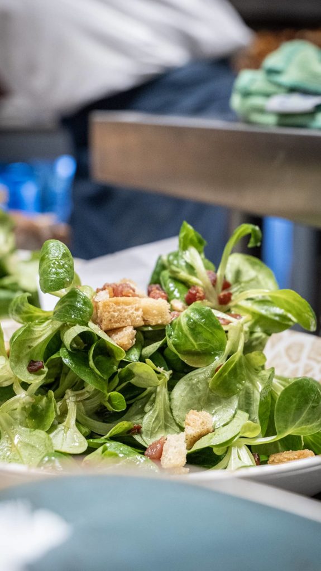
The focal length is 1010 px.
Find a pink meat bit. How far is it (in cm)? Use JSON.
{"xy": [119, 289], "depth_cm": 38.9}
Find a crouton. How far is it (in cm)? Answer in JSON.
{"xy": [119, 313], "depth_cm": 36.9}
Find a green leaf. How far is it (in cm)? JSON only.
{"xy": [257, 390], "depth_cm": 38.2}
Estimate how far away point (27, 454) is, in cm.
34.3
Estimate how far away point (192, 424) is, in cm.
35.8
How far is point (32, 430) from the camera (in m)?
0.348
